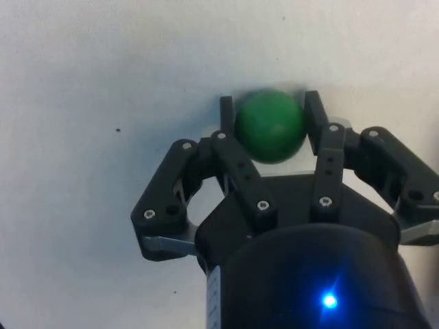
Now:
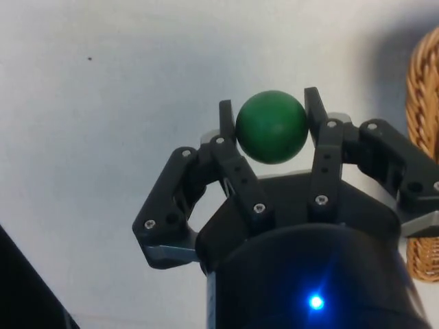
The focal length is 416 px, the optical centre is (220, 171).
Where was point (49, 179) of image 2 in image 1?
[48, 257]
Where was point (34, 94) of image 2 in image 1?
[43, 165]
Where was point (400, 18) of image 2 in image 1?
out of view
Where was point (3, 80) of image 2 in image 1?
[5, 149]
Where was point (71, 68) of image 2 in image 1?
[94, 140]
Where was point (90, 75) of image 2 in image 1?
[115, 147]
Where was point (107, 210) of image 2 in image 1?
[114, 289]
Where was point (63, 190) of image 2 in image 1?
[64, 269]
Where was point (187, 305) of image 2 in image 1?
out of view
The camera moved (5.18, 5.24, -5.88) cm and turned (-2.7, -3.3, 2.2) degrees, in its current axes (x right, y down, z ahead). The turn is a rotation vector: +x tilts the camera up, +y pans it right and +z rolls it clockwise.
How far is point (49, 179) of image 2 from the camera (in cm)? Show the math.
Same point in image 1: (48, 257)
Lens distortion: small
Without the rotation = (48, 257) rotated by (2.7, 3.3, -2.2) degrees = (80, 241)
Disparity in y = 241 - 179 = 62 px
Pixels from centre = 241 - 171 = 70 px
Depth = (focal length × move down - pixels from centre × move ahead) / disparity = (416 × 5.24 - 70 × (-5.88)) / 62 = (2179.84 - (-411.6)) / 62 = 2591.44 / 62 = 41.8 cm
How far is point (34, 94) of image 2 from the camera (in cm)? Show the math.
Same point in image 1: (43, 165)
Lens distortion: small
Without the rotation = (43, 165) rotated by (2.7, 3.3, -2.2) degrees = (70, 152)
Disparity in y = 152 - 94 = 58 px
Pixels from centre = 152 - 171 = -19 px
Depth = (focal length × move down - pixels from centre × move ahead) / disparity = (416 × 5.24 - (-19) × (-5.88)) / 58 = (2179.84 - 111.72) / 58 = 2068.12 / 58 = 35.7 cm
